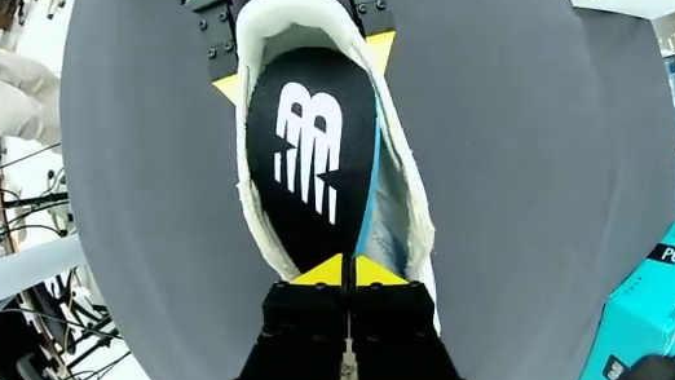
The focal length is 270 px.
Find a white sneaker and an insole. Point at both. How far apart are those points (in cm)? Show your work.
White sneaker: at (289, 18), depth: about 9.8 cm
Insole: at (312, 145), depth: about 11.2 cm
Offset across the image: about 5.2 cm
Depth offset = 11.2 - 9.8 = 1.4 cm
Distance = sqrt(offset across the image^2 + depth offset^2) = sqrt(5.2^2 + 1.4^2) = 5.4 cm
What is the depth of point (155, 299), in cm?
20.8
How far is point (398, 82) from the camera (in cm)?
20.6
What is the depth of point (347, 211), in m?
0.112
